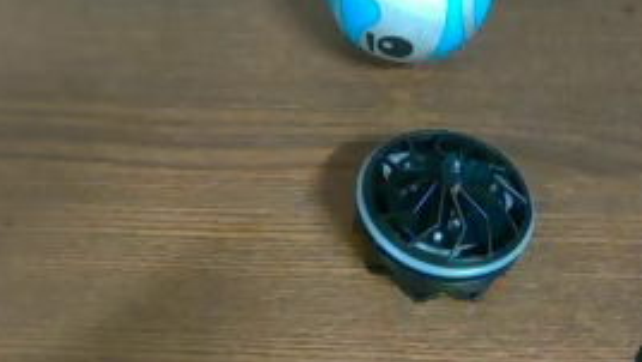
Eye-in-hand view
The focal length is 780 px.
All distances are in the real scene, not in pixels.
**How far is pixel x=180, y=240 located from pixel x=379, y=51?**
That's roughly 10.2 centimetres.

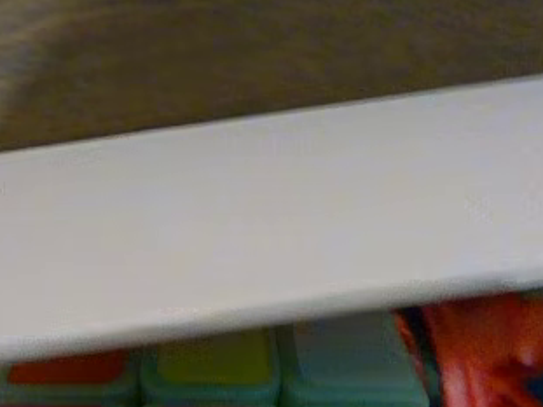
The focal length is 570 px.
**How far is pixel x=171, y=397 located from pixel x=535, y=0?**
That's roughly 13.7 centimetres.

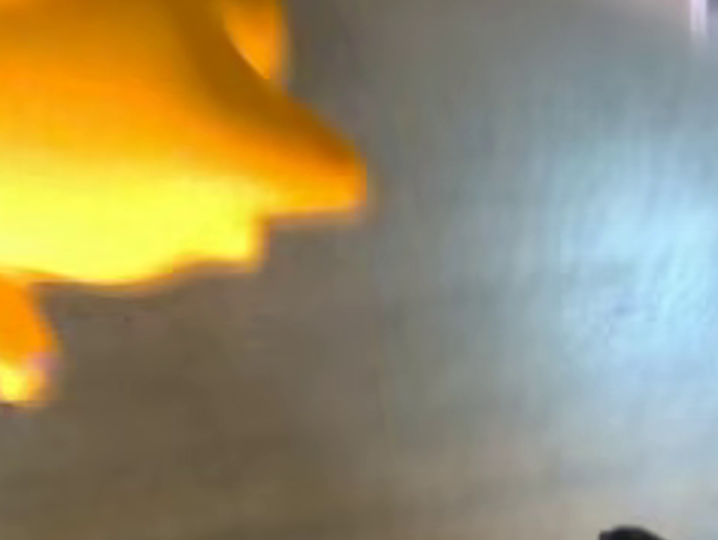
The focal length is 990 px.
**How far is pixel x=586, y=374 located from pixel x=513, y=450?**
That's roughly 3.3 centimetres.

